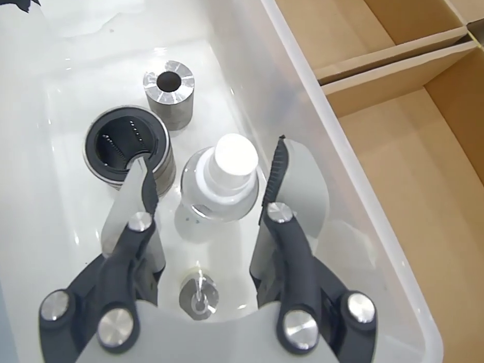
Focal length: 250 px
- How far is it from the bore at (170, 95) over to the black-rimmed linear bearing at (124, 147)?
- About 5.2 cm.
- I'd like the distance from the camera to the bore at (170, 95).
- About 18.0 cm.
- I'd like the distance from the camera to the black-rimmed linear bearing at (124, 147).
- About 18.6 cm.
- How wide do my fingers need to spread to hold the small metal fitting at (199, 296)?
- About 3.3 cm.
